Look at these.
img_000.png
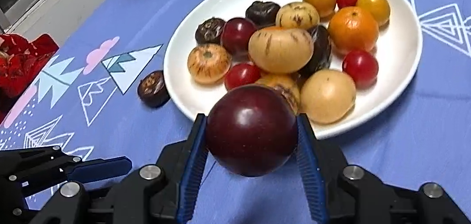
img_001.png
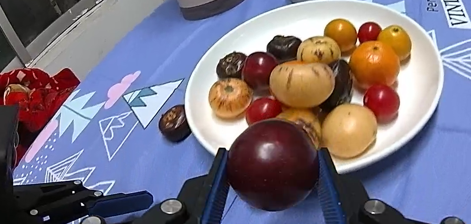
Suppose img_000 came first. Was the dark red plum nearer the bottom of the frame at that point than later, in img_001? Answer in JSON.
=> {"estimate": "no"}
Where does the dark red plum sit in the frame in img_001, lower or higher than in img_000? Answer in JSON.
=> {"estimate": "lower"}
